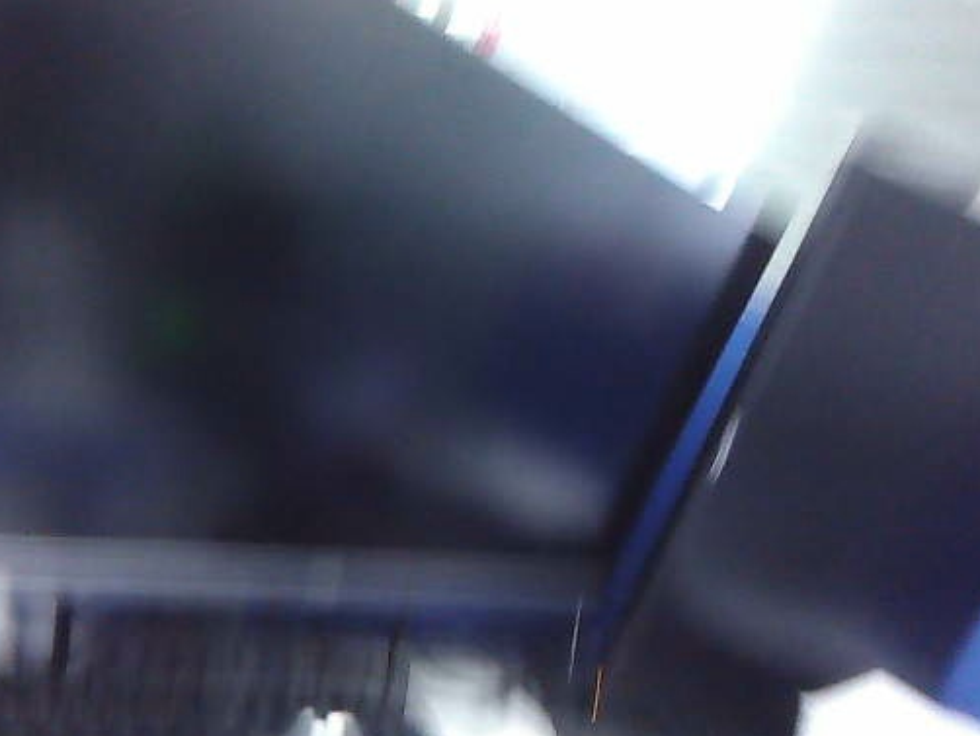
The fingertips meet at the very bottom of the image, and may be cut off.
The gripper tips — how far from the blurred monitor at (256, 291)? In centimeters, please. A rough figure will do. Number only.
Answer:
38
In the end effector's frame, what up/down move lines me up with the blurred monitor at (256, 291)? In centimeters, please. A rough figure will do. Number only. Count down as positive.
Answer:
11
